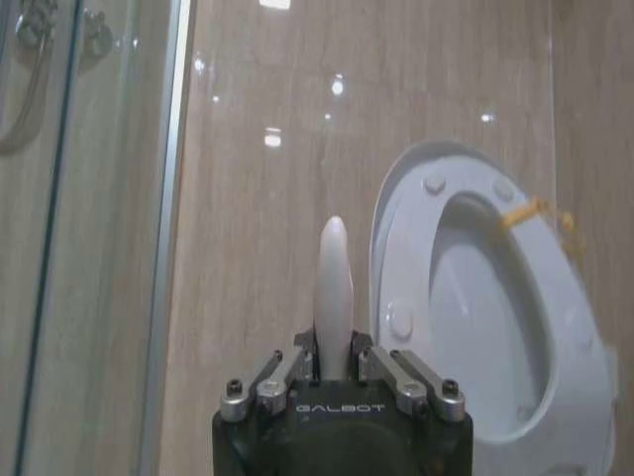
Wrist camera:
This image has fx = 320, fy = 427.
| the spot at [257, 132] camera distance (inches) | 33.0 |
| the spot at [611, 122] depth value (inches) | 32.1 |
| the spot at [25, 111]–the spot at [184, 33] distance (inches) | 15.7 |
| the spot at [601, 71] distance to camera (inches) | 33.5 |
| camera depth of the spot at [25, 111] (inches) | 30.1 |
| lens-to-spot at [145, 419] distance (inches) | 27.7 |
